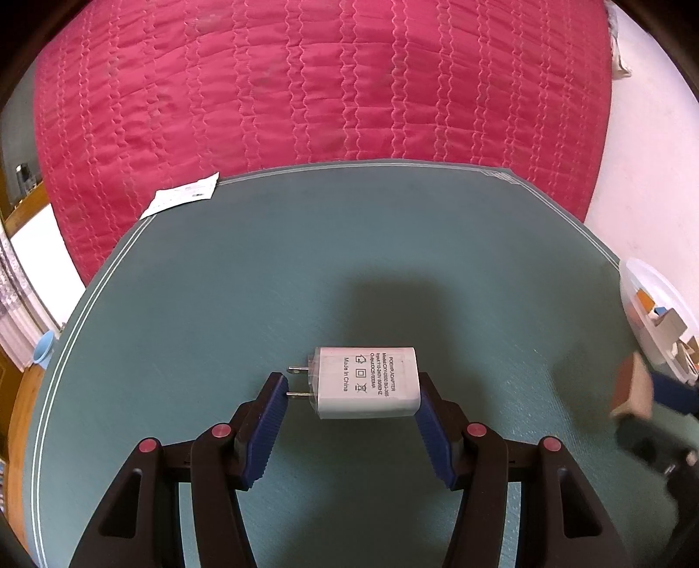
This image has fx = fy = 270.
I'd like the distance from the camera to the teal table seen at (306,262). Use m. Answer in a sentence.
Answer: The teal table seen at (306,262) appears at a camera distance of 0.240 metres.
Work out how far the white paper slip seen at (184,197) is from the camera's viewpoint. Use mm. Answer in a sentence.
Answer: From where the picture was taken, the white paper slip seen at (184,197) is about 377 millimetres away.
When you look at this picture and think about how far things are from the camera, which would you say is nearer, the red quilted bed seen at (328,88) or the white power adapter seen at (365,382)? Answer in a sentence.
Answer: The nearer to the camera, of the red quilted bed seen at (328,88) and the white power adapter seen at (365,382), is the white power adapter.
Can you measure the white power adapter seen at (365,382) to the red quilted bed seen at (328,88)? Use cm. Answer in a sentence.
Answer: Measured point to point, the white power adapter seen at (365,382) and the red quilted bed seen at (328,88) are 53.0 centimetres apart.
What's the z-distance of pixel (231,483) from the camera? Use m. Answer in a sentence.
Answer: The z-distance from the camera to pixel (231,483) is 0.062 metres.
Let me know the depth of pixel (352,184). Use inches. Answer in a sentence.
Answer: In this image, the depth of pixel (352,184) is roughly 14.8 inches.
